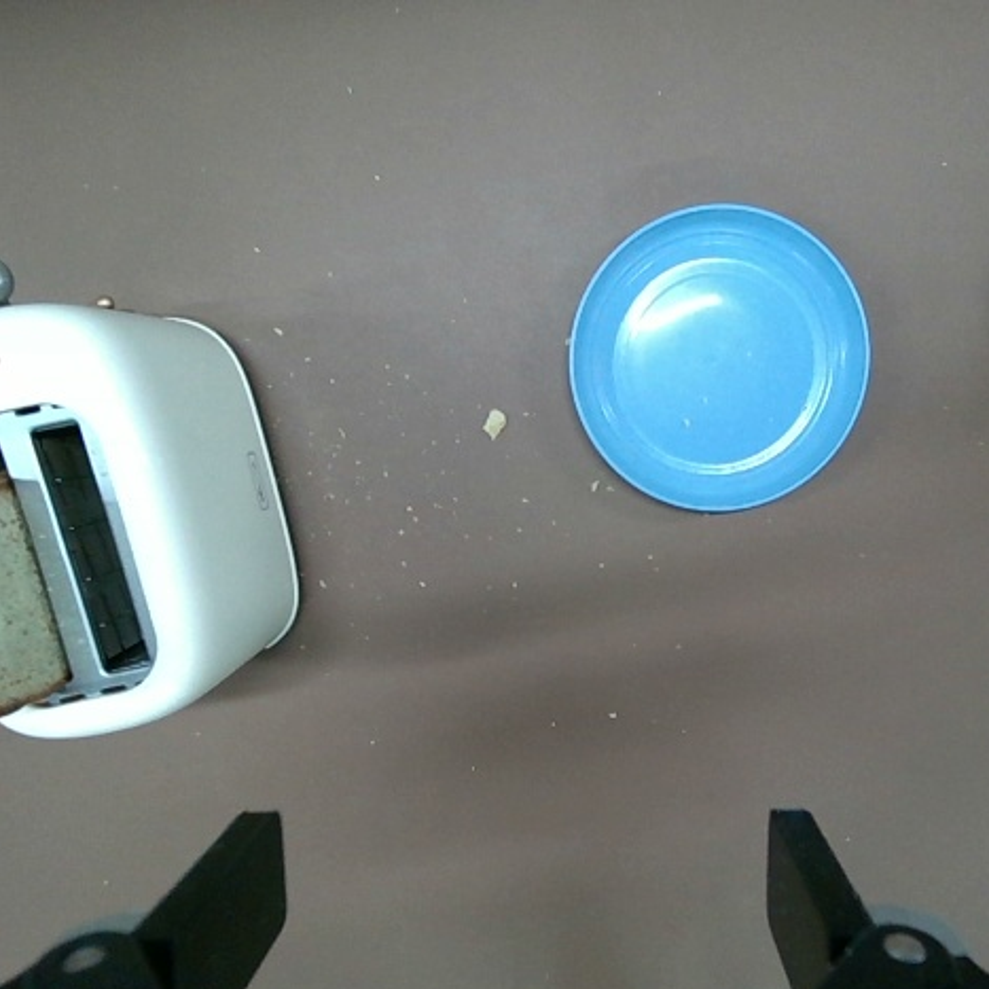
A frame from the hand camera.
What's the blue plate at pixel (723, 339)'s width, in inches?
around 7.8 in

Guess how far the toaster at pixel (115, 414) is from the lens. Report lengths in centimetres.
around 40.1 cm

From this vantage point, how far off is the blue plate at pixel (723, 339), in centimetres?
around 55.2 cm

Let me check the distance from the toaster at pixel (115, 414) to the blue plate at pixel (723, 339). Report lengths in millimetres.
around 365 mm

